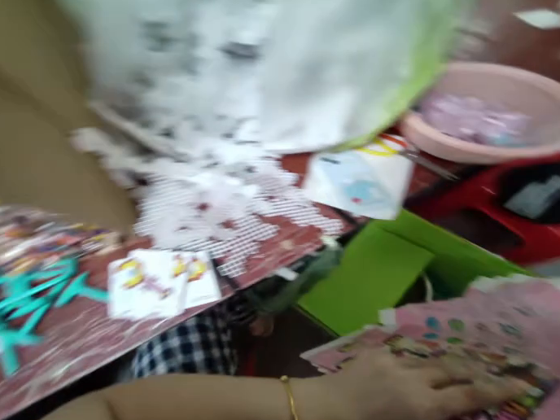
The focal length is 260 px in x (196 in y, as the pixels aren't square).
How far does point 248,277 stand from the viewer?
0.381 metres

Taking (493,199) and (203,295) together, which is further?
(493,199)

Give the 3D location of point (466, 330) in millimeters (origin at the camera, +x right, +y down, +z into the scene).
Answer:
(239, 204, 359)

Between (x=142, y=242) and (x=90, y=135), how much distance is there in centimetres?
22.2

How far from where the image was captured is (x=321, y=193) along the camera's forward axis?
423 mm

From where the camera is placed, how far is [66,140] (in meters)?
0.327

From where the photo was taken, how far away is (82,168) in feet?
1.129

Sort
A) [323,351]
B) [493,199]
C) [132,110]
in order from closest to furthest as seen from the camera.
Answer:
1. [323,351]
2. [132,110]
3. [493,199]

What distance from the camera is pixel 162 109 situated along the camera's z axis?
0.423 m

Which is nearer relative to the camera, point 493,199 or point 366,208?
point 366,208

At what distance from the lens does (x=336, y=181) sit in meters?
0.430

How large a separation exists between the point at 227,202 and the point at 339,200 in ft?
0.582

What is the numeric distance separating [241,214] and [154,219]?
13.2 cm

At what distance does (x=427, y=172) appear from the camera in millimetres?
439

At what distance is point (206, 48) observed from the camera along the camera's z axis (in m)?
0.325

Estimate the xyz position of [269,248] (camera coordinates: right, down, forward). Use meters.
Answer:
(-0.017, 0.076, 0.401)

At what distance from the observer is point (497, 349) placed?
0.302 m

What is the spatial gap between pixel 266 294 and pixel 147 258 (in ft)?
1.059

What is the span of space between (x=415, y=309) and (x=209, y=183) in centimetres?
41.3

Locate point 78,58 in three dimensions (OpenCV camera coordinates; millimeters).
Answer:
(-297, -296, 349)

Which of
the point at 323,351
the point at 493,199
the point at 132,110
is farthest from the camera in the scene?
the point at 493,199

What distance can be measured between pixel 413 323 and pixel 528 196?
1.360 ft
